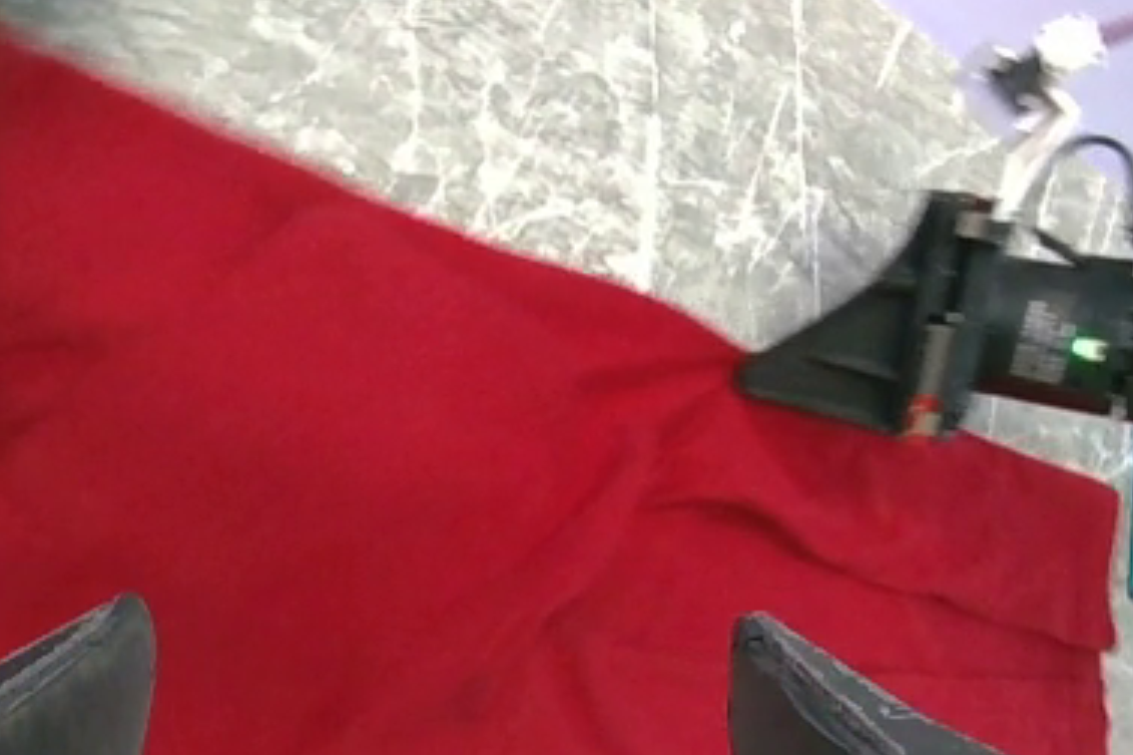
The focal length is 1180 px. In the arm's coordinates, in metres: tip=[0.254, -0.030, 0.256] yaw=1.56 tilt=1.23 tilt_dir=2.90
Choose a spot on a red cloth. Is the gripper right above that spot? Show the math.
Red cloth: at (443, 503)
Spot straight below the gripper: (16, 743)
Error right in the image ≈ 0.137 m
Error up in the image ≈ 0.094 m
Image right, in the arm's axes = (cos(yaw), sin(yaw)) = (cos(1.56), sin(1.56)) = (0.011, 1.000)
Image up, in the arm's axes = (-sin(yaw), cos(yaw)) = (-1.000, 0.011)
Move = error right × image right + error up × image up = 0.137 × (0.011, 1.000) + 0.094 × (-1.000, 0.011) = (-0.092, 0.138) m
Goal = tip + move = (0.254, -0.030) + (-0.092, 0.138) = (0.162, 0.108) m
Length of the move = √((-0.092)² + 0.138²) = 0.166 m
Lined up (within 0.02 m)? 0.166 ≥ 0.02, so no
